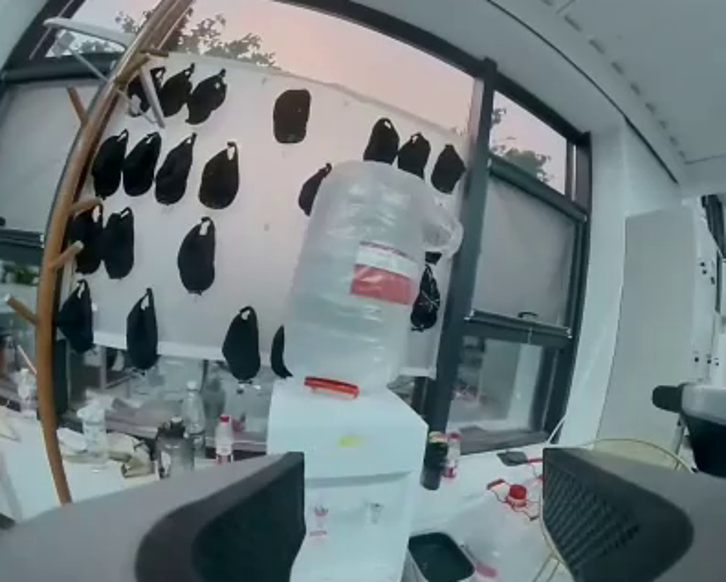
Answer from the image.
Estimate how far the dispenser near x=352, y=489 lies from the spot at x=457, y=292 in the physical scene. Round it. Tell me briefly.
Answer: The distance separating the spot at x=457, y=292 and the dispenser near x=352, y=489 is roughly 0.94 m.
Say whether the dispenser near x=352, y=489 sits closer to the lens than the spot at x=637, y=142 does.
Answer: Yes.
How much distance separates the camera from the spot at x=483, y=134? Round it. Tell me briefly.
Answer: The spot at x=483, y=134 sits 1.26 m from the camera.
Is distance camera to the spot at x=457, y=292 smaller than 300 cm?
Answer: Yes.
